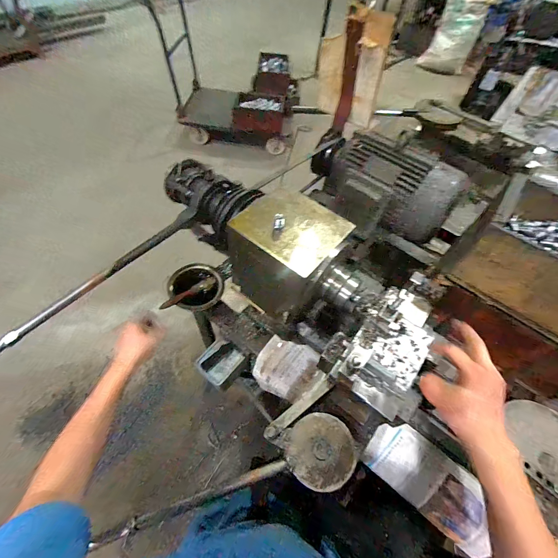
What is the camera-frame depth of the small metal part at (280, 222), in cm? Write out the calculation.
Opposite edges: (279, 213), (279, 230)
Actual span across the line of sight ≈ 2.9 cm
Apparent span = 230 − 213 = 17 px
Focal length ≈ 290 px
Depth = focal length × actual span ÷ apparent span = 290 × 2.9 ÷ 17 = 49.5 cm
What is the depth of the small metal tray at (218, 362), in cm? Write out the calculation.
Opposite edges: (236, 347), (206, 380)
Actual span across the line of sight ≈ 10.9 cm
Apparent span = √((236 − 206)² + (380 − 347)²) = 45 px
Depth = focal length × actual span ÷ apparent span = 290 × 10.9 ÷ 45 = 70.2 cm
